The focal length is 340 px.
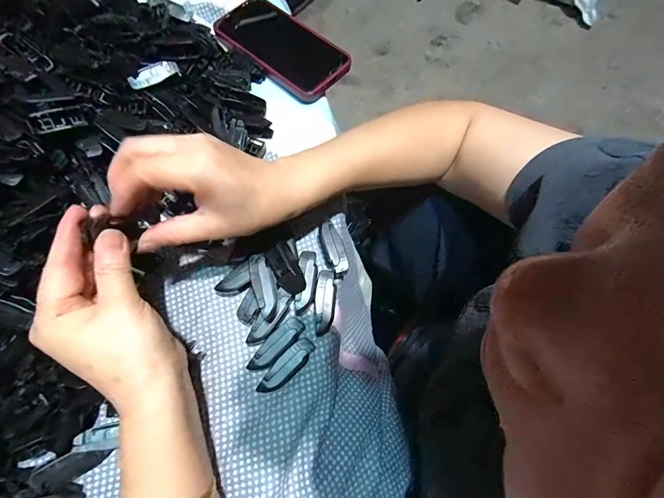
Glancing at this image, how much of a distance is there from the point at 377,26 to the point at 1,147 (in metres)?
1.654

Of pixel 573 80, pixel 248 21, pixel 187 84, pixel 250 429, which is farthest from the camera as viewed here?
pixel 573 80

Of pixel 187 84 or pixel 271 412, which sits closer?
pixel 271 412

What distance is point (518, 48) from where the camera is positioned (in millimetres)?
1407

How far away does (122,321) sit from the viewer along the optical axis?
19.3 centimetres

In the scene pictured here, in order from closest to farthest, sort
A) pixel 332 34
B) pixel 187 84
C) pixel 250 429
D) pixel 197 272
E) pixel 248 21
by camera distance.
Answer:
pixel 250 429, pixel 197 272, pixel 187 84, pixel 248 21, pixel 332 34

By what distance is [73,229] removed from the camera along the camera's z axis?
20.7 centimetres

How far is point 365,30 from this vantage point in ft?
5.145

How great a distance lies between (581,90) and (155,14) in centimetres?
159.8

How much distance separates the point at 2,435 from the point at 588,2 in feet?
6.995

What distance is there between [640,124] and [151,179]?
1.917m

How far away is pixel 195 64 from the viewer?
358 mm

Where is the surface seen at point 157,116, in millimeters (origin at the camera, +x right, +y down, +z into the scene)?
(-167, -127, 328)

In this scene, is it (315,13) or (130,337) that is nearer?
(130,337)

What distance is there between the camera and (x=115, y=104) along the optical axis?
313 millimetres

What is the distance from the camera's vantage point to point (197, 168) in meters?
0.211

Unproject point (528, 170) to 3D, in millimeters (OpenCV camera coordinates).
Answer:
(153, -61, 268)

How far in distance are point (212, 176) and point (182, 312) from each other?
5.78 inches

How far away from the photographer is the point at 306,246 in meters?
0.323

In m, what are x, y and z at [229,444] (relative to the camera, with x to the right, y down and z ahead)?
(-0.080, 0.154, 0.270)

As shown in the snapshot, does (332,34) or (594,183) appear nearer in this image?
(594,183)

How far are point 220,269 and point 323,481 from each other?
0.219m

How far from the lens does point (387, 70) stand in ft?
4.613
